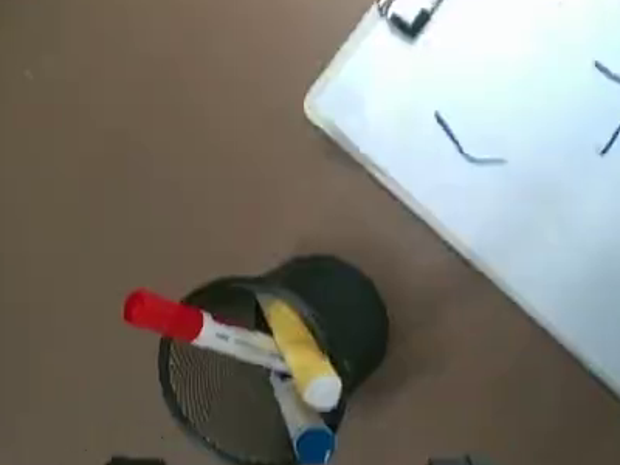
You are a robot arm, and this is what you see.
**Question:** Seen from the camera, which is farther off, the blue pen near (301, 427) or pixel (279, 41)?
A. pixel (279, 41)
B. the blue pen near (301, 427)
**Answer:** A. pixel (279, 41)

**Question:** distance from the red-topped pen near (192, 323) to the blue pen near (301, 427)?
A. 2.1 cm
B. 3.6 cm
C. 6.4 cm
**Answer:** C. 6.4 cm

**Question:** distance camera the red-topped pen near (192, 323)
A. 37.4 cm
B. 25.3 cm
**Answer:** B. 25.3 cm

